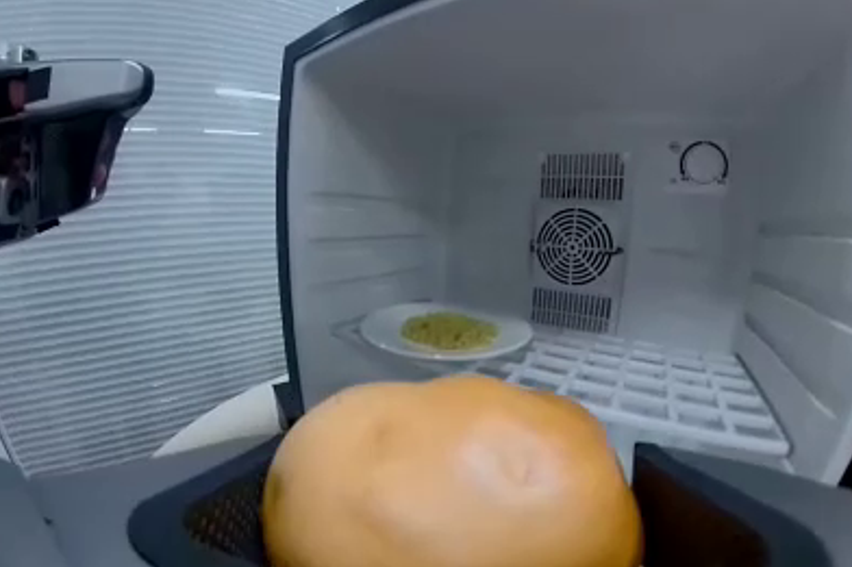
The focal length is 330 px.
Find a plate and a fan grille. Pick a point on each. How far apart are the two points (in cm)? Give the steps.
Plate: at (383, 324), depth ≈ 29.6 cm
Fan grille: at (577, 246), depth ≈ 32.6 cm
Offset across the image ≈ 20.4 cm
Depth offset = 32.6 - 29.6 = 3.0 cm
Straight-line distance = √(offset across the image² + depth offset²) = √(20.4² + 3.0²) = 20.6 cm
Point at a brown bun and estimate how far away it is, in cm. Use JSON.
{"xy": [450, 524], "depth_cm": 6.3}
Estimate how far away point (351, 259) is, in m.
0.308
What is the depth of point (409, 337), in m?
0.271
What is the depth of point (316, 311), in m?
0.284
